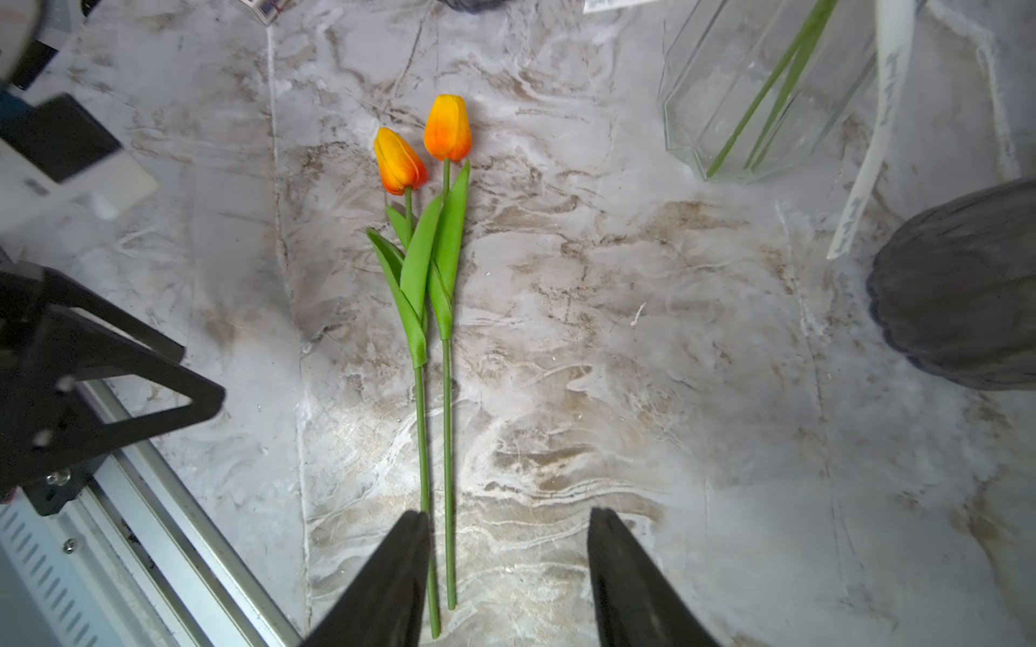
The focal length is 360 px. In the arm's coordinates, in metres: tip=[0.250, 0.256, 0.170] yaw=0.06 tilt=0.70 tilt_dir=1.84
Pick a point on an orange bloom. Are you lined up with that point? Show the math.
Orange bloom: at (401, 167)
Where the gripper would land if lowered vertically: (550, 455)
Error right in the image ~ -0.102 m
Error up in the image ~ 0.186 m
Image right, in the arm's axes = (cos(yaw), sin(yaw)) = (cos(0.06), sin(0.06)) = (0.998, 0.060)
Image up, in the arm's axes = (-sin(yaw), cos(yaw)) = (-0.060, 0.998)
Move = error right * image right + error up * image up = -0.102 * (0.998, 0.060) + 0.186 * (-0.060, 0.998) = (-0.113, 0.180) m
Target = tip + move = (0.250, 0.256) + (-0.113, 0.180) = (0.137, 0.436) m
Distance to move = sqrt((-0.113)**2 + 0.180**2) = 0.213 m
Lined up (within 0.02 m)? 0.213 >= 0.02, so no
